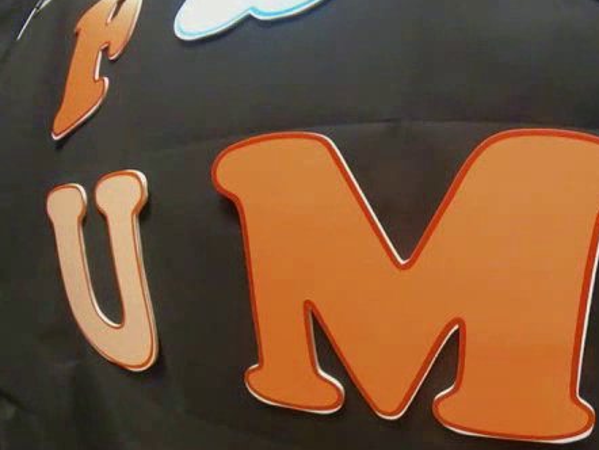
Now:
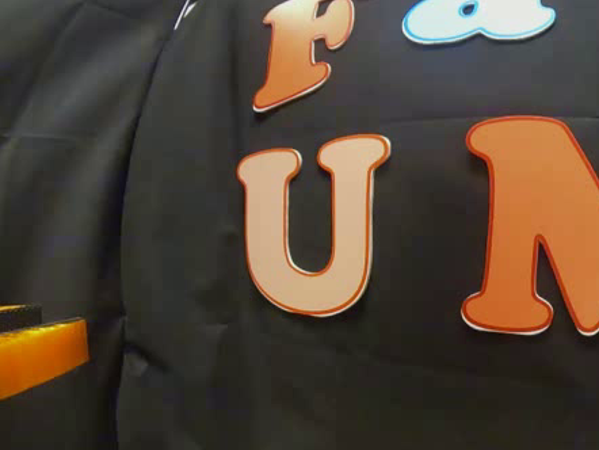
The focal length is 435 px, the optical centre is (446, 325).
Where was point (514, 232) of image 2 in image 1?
[277, 297]
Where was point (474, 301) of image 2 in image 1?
[256, 374]
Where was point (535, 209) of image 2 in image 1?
[300, 267]
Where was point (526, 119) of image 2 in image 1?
[282, 138]
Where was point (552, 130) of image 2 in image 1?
[314, 153]
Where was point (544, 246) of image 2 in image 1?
[316, 314]
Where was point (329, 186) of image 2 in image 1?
[107, 231]
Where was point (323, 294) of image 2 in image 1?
[128, 349]
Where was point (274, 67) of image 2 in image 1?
[70, 85]
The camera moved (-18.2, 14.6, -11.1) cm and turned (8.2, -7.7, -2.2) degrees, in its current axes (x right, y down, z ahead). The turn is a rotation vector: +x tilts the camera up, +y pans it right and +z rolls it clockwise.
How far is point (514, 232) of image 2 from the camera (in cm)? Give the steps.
In image 1: (277, 297)
Lens distortion: too large to triangulate
Depth by eye ≈ 51.3 cm
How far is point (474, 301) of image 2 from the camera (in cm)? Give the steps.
In image 1: (256, 374)
Lens distortion: too large to triangulate
Depth by eye ≈ 55.5 cm
